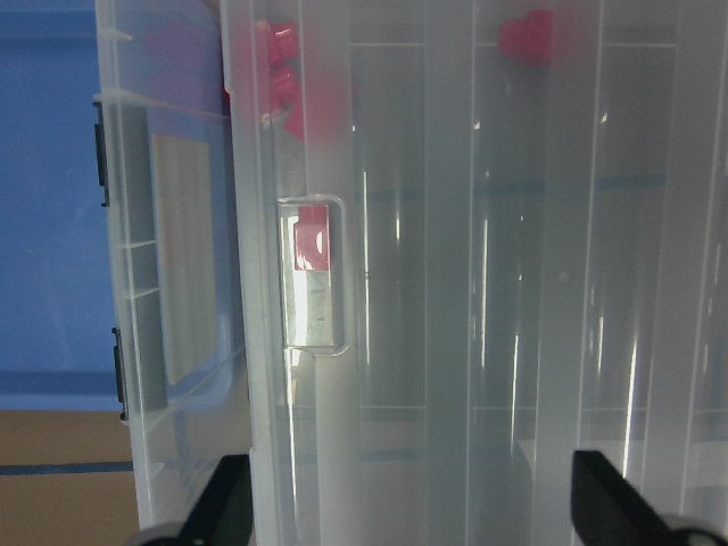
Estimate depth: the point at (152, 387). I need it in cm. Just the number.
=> 30.3
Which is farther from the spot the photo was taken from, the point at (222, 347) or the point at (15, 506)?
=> point at (15, 506)
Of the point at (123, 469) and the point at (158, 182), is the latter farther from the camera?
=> no
